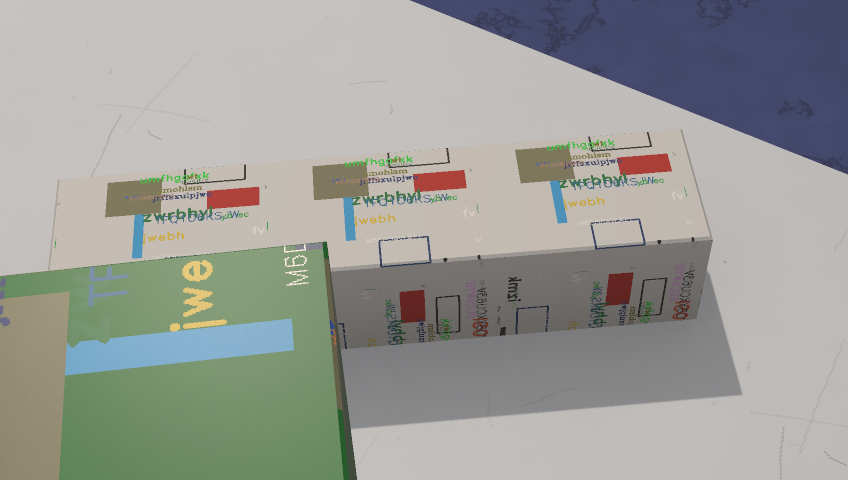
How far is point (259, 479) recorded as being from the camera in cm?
22.0

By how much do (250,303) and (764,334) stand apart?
0.777 ft

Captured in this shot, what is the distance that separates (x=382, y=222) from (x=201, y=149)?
105 millimetres

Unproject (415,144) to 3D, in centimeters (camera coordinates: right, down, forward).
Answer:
(-0.3, -3.4, 49.1)

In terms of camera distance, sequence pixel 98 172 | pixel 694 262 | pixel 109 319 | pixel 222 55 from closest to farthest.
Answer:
1. pixel 109 319
2. pixel 694 262
3. pixel 98 172
4. pixel 222 55

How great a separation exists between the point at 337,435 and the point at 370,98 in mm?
293

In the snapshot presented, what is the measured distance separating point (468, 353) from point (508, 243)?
0.144 ft

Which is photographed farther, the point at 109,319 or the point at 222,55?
the point at 222,55

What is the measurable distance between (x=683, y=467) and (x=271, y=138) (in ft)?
0.613

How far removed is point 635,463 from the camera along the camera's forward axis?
407 mm

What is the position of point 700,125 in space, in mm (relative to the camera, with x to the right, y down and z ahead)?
(97, -40, 493)

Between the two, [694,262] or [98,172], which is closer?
[694,262]

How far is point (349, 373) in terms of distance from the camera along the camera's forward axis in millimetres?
430

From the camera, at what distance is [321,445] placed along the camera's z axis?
0.224 metres

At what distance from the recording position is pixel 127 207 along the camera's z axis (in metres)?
0.421

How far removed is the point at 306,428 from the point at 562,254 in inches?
7.60

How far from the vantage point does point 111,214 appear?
42.0 centimetres

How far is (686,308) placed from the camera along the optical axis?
434mm

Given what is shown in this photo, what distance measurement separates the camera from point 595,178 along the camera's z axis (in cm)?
42.4

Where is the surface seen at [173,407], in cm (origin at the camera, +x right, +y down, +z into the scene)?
(-4.1, 2.7, 22.9)

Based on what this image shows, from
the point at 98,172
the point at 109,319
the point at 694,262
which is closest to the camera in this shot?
the point at 109,319

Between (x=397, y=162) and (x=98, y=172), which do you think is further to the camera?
(x=98, y=172)

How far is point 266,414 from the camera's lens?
0.747ft
